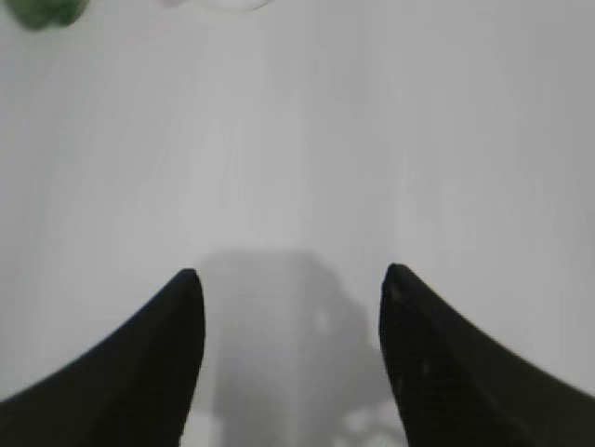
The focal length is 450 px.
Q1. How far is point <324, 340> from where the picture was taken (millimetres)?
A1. ~251 mm.

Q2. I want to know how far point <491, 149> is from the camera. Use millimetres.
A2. ~303 mm.

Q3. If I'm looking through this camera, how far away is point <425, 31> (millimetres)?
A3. ~348 mm.

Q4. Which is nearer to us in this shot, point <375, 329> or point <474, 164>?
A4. Point <375, 329>.

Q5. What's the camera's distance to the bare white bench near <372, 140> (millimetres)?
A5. ~307 mm.

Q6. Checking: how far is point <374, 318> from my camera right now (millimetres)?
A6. ~256 mm.

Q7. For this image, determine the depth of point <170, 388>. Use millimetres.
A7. ~91 mm.

